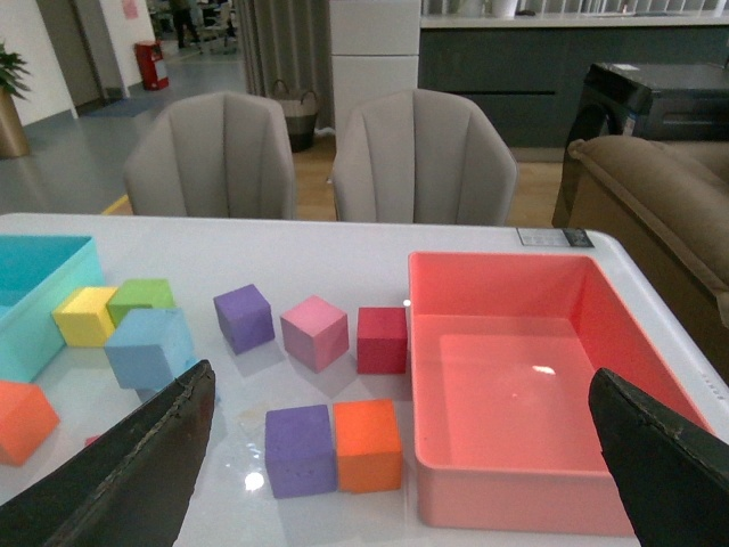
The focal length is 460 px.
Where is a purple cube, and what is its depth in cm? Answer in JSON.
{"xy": [299, 448], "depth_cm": 40.5}
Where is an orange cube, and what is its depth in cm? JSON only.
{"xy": [367, 441], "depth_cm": 41.0}
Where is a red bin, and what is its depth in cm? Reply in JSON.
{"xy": [517, 501], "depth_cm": 37.0}
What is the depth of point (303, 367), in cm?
57.9
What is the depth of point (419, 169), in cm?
116.6
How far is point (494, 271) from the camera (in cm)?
60.9
